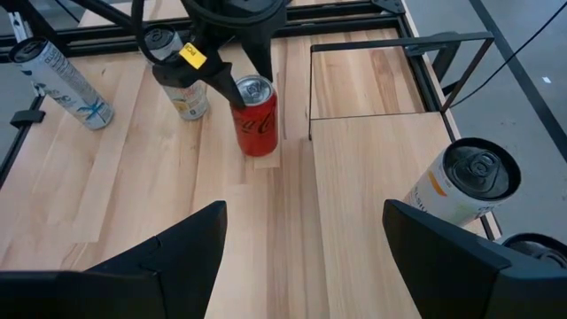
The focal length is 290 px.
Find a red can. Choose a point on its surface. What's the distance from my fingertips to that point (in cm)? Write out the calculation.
Where the fingertips would meet: pixel (309, 209), depth ≈ 10.9 cm
Red can: pixel (254, 118), depth ≈ 38.2 cm
Forward = object depth − fingertip depth = 38.2 − 10.9 = 27.3 cm
Right of the fingertips ≈ -4.6 cm
Down from the fingertips ≈ -7.4 cm
Distance = √(forward² + right² + down²) = √(27.3² + (-4.6)² + (-7.4)²) = 28.7 cm
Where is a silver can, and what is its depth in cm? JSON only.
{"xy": [164, 43], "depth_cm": 39.1}
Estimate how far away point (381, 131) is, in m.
0.428
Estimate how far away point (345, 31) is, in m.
0.604
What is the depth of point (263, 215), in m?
0.425
